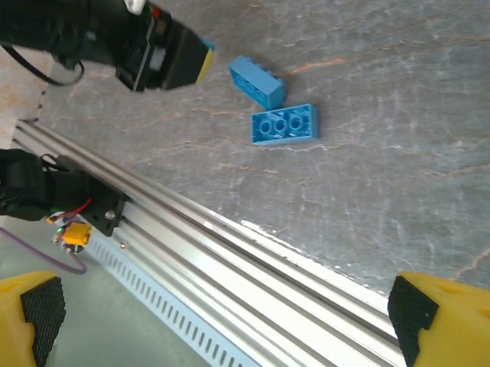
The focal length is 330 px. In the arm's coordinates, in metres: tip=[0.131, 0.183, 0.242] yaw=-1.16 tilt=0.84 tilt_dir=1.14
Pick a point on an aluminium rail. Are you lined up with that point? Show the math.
Aluminium rail: at (250, 303)
Spot straight below the gripper: (387, 232)
Gap right in the picture ≈ -0.139 m
Gap up in the picture ≈ -0.080 m
Picture right, in the arm's axes = (cos(yaw), sin(yaw)) = (cos(-1.16), sin(-1.16)) = (0.399, -0.917)
Picture up, in the arm's axes = (-sin(yaw), cos(yaw)) = (0.917, 0.399)
Move = gap right · picture right + gap up · picture up = -0.139 · (0.399, -0.917) + (-0.080) · (0.917, 0.399) = (-0.129, 0.096) m
Target = tip + move = (0.131, 0.183) + (-0.129, 0.096) = (0.002, 0.279) m
Length of the move = √((-0.129)² + 0.096²) = 0.161 m
Lined up (within 0.02 m)? 0.161 ≥ 0.02, so no
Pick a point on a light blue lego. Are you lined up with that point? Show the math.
Light blue lego: at (265, 89)
Spot straight below the gripper: (387, 232)
Gap right in the picture ≈ -0.095 m
Gap up in the picture ≈ 0.136 m
Picture right, in the arm's axes = (cos(yaw), sin(yaw)) = (cos(-1.16), sin(-1.16)) = (0.399, -0.917)
Picture up, in the arm's axes = (-sin(yaw), cos(yaw)) = (0.917, 0.399)
Move = gap right · picture right + gap up · picture up = -0.095 · (0.399, -0.917) + 0.136 · (0.917, 0.399) = (0.087, 0.141) m
Target = tip + move = (0.131, 0.183) + (0.087, 0.141) = (0.218, 0.324) m
Length of the move = √(0.087² + 0.141²) = 0.166 m
Lined up (within 0.02 m)? 0.166 ≥ 0.02, so no
